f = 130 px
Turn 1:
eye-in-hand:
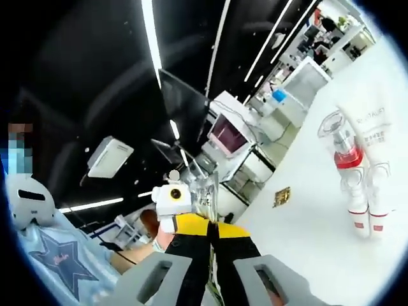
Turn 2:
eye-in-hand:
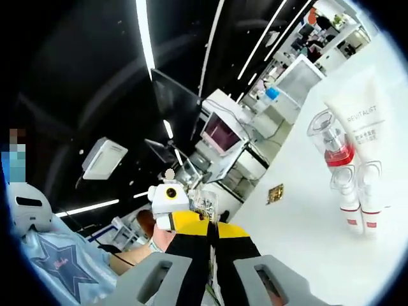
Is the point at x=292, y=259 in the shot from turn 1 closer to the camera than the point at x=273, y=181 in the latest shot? yes
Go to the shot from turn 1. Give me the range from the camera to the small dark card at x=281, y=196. approximately 0.36 m
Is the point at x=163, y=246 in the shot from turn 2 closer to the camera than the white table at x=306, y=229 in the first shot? no
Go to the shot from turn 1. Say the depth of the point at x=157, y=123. approximately 2.83 m
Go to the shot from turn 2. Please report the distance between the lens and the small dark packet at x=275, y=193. approximately 0.37 m
